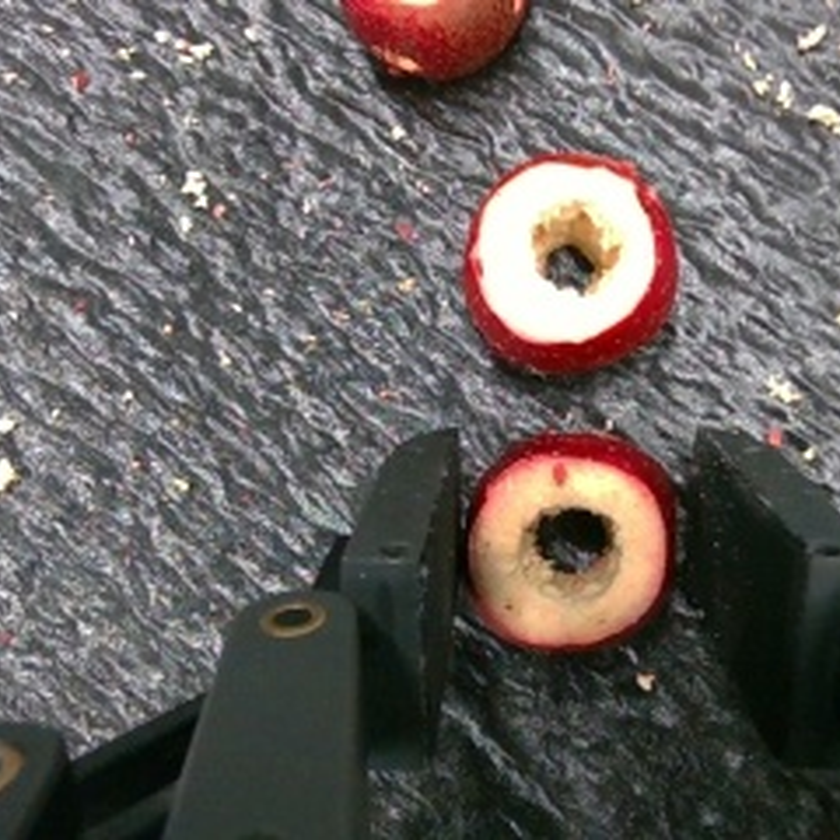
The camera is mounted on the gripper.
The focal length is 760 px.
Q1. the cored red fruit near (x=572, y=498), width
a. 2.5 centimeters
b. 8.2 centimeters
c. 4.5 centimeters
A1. a

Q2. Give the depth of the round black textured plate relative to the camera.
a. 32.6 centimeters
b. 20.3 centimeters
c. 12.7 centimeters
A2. c

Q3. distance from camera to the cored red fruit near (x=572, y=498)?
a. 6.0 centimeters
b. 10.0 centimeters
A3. b

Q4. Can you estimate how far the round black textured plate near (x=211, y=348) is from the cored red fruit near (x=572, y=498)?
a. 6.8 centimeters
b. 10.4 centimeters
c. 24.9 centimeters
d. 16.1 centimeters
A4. a

